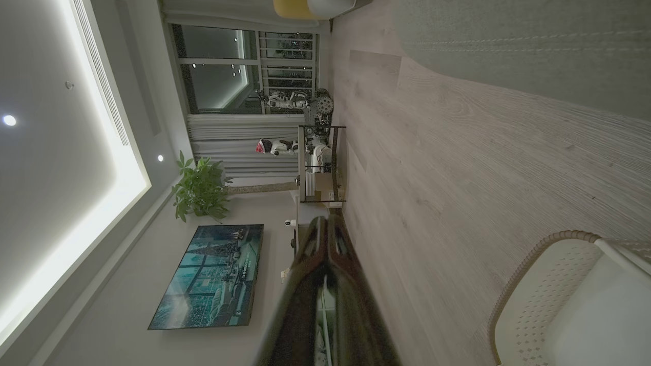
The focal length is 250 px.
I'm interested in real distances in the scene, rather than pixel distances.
From pixel column 424, row 187 to pixel column 354, row 106 it is 1.27 metres.
The picture puts pixel column 73, row 329 at a depth of 2.02 metres.
Seen from the camera, pixel column 265, row 39 lies at a depth of 3.42 metres.
Pixel column 37, row 287 lies at roughly 2.05 metres from the camera.
From where the picture was taken, pixel column 424, row 187 is about 0.99 metres away.
Pixel column 354, row 106 sits 2.08 metres from the camera.
Pixel column 601, row 336 lies at roughly 0.36 metres from the camera.
A straight line from pixel column 265, row 39 to pixel column 601, row 336 would be 3.94 metres long.
